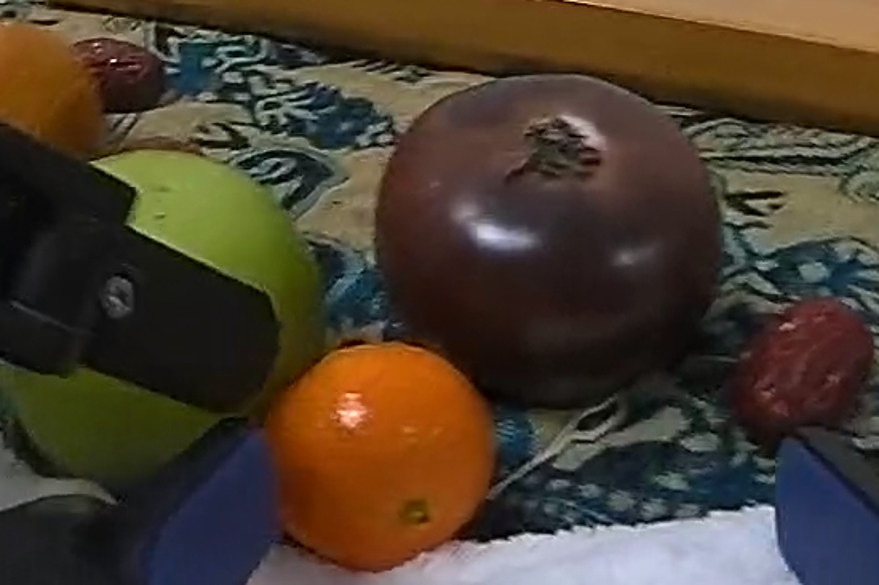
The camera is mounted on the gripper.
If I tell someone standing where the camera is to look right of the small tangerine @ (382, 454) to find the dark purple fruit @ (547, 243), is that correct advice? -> yes
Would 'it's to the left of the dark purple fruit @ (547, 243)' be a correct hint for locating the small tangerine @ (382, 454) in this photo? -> yes
